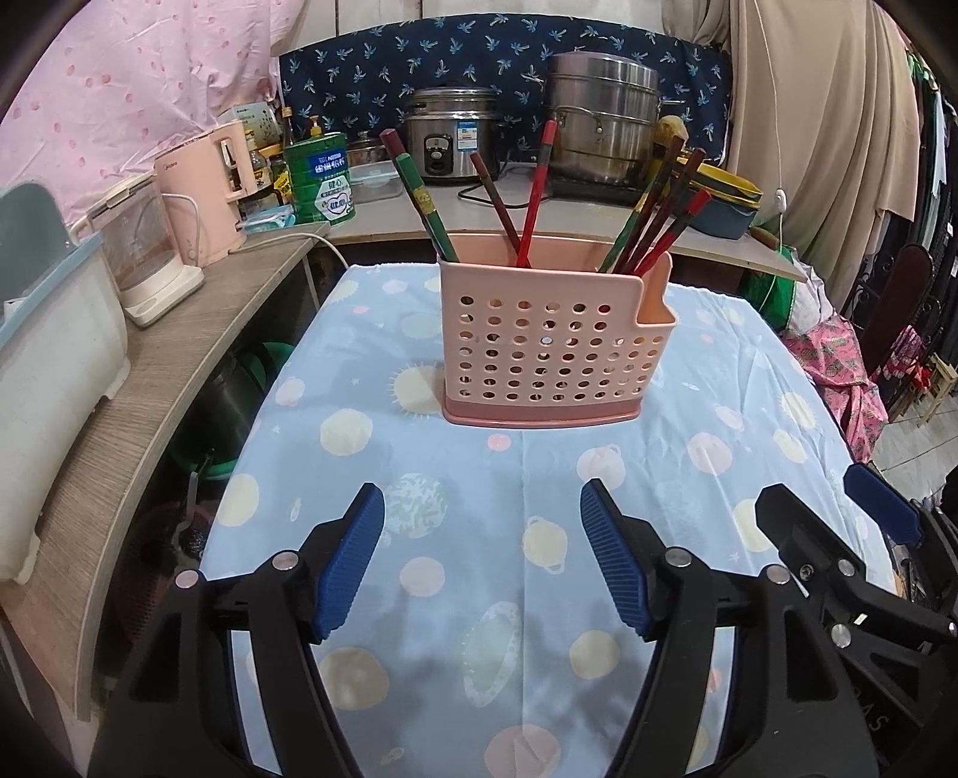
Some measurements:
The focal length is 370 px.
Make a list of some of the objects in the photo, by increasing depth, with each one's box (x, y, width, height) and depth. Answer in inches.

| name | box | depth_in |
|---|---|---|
| chopstick | [393, 152, 66, 111] | 6.9 |
| chopstick | [632, 190, 79, 87] | 7.1 |
| chopstick | [517, 118, 40, 150] | 8.6 |
| chopstick | [470, 151, 50, 104] | 9.0 |
| chopstick | [614, 148, 91, 126] | 9.1 |
| chopstick | [598, 135, 86, 137] | 9.2 |
| pink perforated plastic basket | [439, 233, 237, 195] | 10.0 |
| pink electric kettle | [154, 120, 103, 147] | 16.1 |
| green milk powder can | [284, 132, 71, 93] | 21.4 |
| stainless steel steamer pot | [545, 51, 118, 135] | 22.7 |
| silver rice cooker | [403, 86, 99, 98] | 27.2 |
| white plastic container | [349, 160, 55, 43] | 27.5 |

